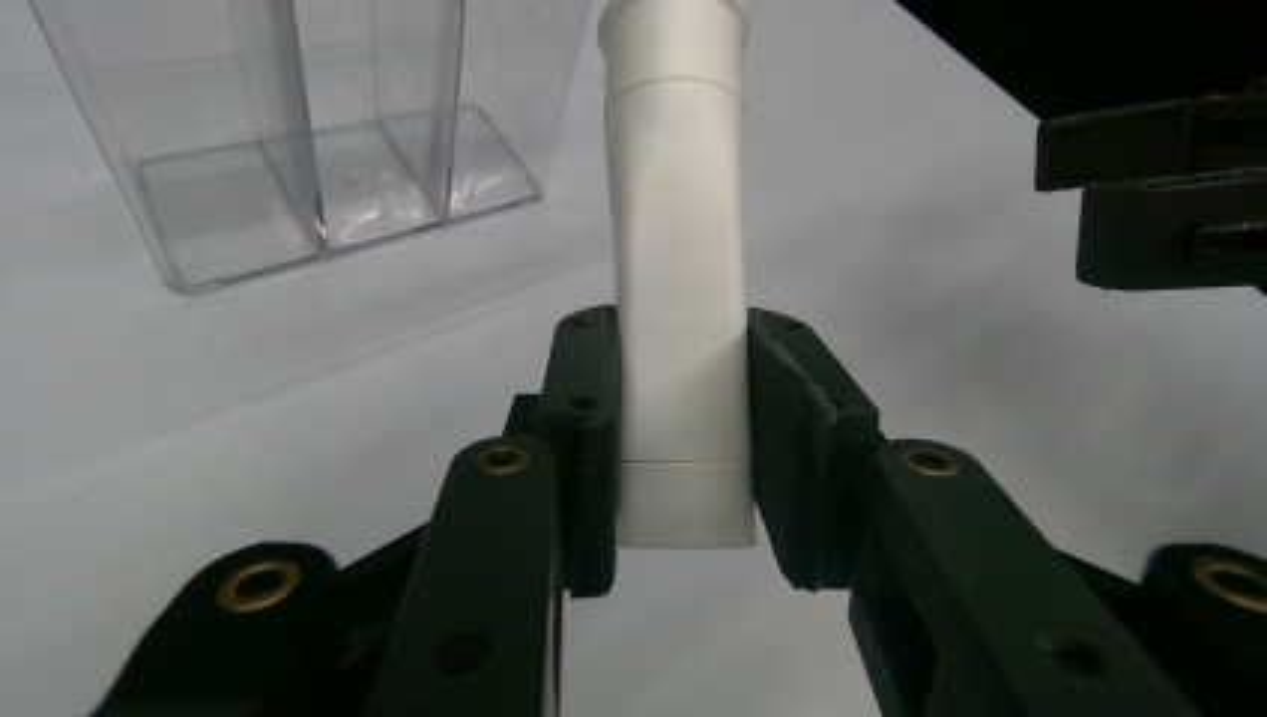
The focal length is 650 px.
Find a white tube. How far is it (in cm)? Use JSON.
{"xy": [670, 40], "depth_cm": 9.3}
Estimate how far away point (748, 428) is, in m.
0.09
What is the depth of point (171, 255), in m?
0.17
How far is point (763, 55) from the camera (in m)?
0.36
